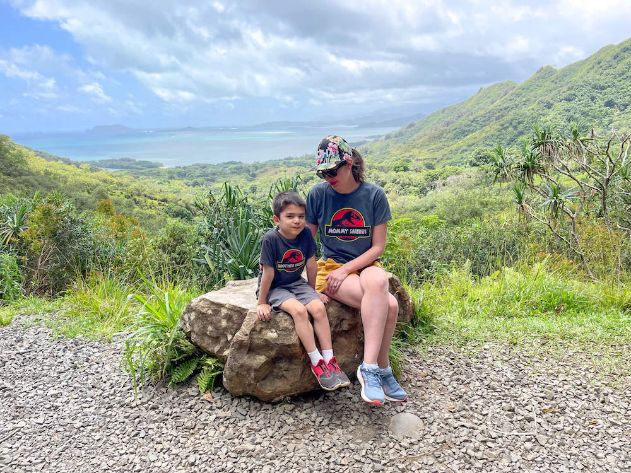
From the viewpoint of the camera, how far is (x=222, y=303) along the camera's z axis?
9.78 ft

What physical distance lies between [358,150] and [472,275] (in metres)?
4.05

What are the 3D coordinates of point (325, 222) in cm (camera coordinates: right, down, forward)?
(7, -10, 298)

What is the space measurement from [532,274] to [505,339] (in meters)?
1.73

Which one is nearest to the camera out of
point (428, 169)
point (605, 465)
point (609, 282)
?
point (605, 465)

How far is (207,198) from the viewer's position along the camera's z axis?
5.20m

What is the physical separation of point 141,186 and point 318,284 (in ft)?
90.3

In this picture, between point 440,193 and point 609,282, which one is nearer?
point 609,282

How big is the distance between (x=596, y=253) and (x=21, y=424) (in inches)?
352

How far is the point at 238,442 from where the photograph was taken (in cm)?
258

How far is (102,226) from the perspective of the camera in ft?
22.3

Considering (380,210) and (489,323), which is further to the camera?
(489,323)

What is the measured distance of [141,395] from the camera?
3082 mm

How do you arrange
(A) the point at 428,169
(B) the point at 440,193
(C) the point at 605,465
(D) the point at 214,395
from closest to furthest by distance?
1. (C) the point at 605,465
2. (D) the point at 214,395
3. (B) the point at 440,193
4. (A) the point at 428,169

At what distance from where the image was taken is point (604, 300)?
4660 mm

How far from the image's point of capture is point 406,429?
2.64 m

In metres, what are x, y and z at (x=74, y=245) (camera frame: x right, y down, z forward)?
(-3.31, 0.13, 6.00)

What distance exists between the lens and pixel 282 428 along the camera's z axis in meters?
2.68

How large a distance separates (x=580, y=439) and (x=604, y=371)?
3.03 ft

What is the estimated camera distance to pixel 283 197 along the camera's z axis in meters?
2.64

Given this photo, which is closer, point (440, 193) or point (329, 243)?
point (329, 243)

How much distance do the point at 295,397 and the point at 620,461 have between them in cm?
189

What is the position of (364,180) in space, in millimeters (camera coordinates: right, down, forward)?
(332, -383, 2961)
